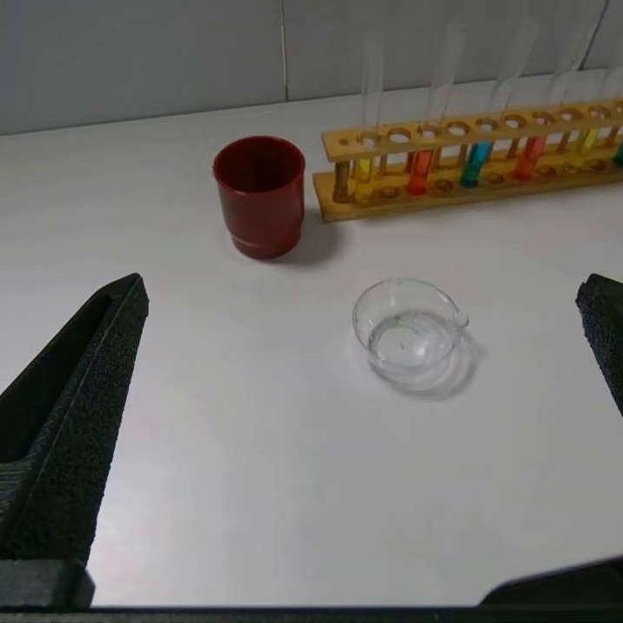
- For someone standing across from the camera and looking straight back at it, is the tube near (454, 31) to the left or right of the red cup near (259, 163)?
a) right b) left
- b
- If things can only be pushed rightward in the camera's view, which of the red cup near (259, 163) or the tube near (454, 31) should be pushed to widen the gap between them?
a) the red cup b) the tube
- b
